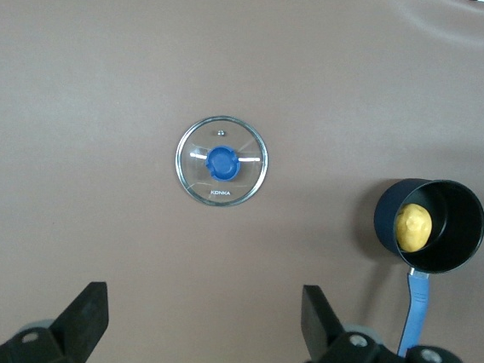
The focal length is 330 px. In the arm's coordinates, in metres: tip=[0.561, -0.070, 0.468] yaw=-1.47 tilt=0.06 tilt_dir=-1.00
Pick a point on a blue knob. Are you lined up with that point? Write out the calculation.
Blue knob: pixel (221, 160)
Where the gripper would land: (206, 197)
Offset right in the image ≈ 0.028 m
Offset up in the image ≈ 0.071 m
Image right, in the arm's axes = (cos(yaw), sin(yaw)) = (cos(-1.47), sin(-1.47)) = (0.101, -0.995)
Image up, in the arm's axes = (-sin(yaw), cos(yaw)) = (0.995, 0.101)
Move = offset right × image right + offset up × image up = 0.028 × (0.101, -0.995) + 0.071 × (0.995, 0.101) = (0.073, -0.021) m
New position = tip + move = (0.561, -0.070) + (0.073, -0.021) = (0.634, -0.091) m
Length of the move = √(0.073² + (-0.021)²) = 0.076 m
Lined up (within 0.02 m)? 0.076 ≥ 0.02, so no
